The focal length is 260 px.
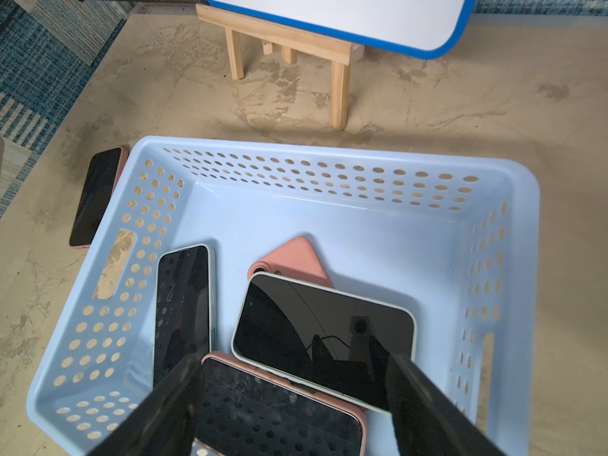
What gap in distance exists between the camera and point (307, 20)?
23.6 cm

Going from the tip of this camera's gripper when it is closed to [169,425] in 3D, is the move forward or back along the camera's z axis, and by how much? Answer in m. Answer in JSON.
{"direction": "back", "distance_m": 0.023}

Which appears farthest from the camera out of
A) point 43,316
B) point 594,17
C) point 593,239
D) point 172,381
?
point 43,316

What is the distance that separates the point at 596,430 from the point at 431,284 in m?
0.123

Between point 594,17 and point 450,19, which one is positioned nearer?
point 450,19

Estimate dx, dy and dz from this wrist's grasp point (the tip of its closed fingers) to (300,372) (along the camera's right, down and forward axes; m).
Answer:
(-0.001, 0.065, 0.123)

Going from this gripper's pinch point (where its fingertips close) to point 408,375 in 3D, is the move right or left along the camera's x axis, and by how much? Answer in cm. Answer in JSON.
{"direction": "right", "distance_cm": 3.6}

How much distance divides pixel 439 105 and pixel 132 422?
12.79 inches

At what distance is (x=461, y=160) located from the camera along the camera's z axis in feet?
0.569

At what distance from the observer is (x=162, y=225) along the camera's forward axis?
11.92 inches

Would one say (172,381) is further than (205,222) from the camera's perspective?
No

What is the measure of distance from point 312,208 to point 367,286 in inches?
3.73

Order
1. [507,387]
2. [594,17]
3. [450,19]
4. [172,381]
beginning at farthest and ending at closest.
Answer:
1. [594,17]
2. [450,19]
3. [507,387]
4. [172,381]

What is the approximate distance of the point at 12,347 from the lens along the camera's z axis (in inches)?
14.10

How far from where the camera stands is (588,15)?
26.8cm

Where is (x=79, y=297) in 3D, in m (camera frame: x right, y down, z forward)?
(-0.212, 0.061, 0.234)

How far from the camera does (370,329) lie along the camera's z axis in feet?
0.712

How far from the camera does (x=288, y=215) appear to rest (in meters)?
0.287

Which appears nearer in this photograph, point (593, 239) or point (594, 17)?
point (593, 239)

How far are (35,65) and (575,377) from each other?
2.854 feet

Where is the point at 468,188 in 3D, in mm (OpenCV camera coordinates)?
(120, -27, 192)

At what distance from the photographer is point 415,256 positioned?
237 millimetres

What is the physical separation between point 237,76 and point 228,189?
0.163 metres

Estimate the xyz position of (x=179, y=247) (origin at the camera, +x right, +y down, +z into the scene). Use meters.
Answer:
(-0.158, 0.023, 0.317)

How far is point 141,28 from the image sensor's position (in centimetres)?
50.7

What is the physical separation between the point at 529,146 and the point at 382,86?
15.4 cm

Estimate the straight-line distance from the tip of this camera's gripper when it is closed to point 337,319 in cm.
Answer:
13.5
